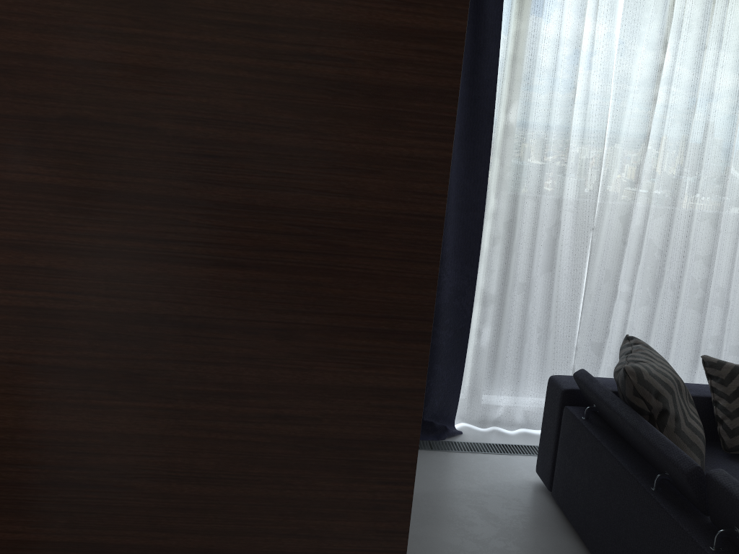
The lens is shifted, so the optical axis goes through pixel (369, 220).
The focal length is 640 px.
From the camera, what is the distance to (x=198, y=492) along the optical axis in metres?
1.51

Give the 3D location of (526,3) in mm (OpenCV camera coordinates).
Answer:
(774, -1067, 3145)

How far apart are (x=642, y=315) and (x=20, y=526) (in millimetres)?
2972

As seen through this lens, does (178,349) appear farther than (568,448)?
No

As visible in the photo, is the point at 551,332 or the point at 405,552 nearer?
the point at 405,552

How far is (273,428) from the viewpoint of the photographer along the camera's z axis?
1508 millimetres

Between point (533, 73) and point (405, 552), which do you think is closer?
point (405, 552)

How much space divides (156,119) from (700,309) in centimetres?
307

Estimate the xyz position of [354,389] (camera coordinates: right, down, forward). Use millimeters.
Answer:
(-35, 401, 1513)

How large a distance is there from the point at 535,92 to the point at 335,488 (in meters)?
2.32

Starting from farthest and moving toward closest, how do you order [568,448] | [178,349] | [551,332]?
[551,332]
[568,448]
[178,349]

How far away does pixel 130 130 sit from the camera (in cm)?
139

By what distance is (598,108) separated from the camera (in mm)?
3227

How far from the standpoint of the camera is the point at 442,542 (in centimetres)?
238

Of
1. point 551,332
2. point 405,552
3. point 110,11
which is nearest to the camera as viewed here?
point 110,11

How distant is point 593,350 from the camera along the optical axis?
3386mm

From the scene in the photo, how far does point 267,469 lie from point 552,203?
7.26 ft

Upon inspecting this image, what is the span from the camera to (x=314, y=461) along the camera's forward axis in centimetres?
153

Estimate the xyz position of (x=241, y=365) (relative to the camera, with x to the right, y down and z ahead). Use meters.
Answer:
(-0.30, 0.34, 1.48)

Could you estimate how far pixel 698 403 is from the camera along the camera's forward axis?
2.76 m

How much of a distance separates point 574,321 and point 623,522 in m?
1.33

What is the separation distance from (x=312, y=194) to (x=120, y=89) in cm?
47

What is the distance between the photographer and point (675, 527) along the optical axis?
1858 millimetres
